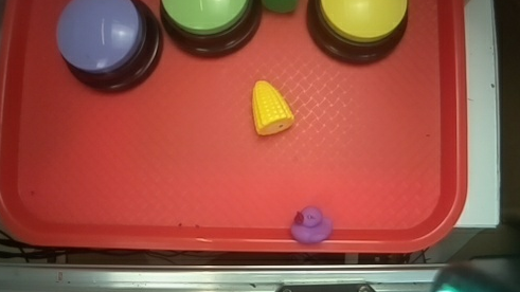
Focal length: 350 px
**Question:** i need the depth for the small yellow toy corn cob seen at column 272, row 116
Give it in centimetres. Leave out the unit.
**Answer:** 26.6

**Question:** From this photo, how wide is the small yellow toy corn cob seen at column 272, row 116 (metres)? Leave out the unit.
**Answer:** 0.027

